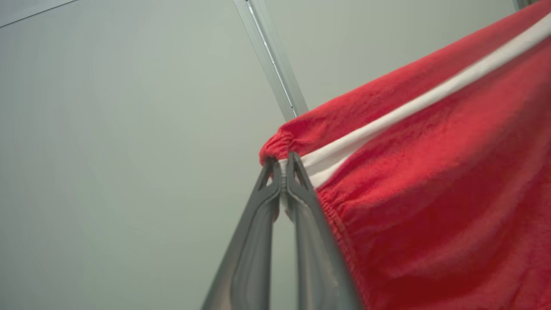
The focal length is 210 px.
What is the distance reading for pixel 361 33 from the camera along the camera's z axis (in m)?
0.540

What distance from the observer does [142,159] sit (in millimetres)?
449

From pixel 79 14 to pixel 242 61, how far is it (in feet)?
1.146

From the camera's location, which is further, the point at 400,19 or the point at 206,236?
the point at 400,19

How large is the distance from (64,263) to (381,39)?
2.961 feet

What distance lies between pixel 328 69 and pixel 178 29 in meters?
0.363

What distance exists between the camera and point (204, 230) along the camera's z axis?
48.5 cm

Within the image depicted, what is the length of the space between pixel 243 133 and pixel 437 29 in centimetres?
60.4

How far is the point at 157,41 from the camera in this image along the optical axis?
0.451 m

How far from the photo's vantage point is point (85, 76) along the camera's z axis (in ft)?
1.383

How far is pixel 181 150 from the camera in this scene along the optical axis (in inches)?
18.46

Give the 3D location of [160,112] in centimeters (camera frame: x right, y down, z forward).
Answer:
(-25.1, -8.0, 45.6)

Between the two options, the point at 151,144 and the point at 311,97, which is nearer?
the point at 151,144

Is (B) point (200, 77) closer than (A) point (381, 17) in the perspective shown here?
Yes

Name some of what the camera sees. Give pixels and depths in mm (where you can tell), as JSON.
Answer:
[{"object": "white band", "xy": [413, 107]}, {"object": "pale wall", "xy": [107, 150], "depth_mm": 441}]

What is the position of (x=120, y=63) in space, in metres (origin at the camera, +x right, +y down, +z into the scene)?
(-0.327, -0.181, 0.434)

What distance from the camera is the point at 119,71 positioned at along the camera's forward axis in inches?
17.09

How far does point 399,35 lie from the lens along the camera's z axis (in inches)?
21.85
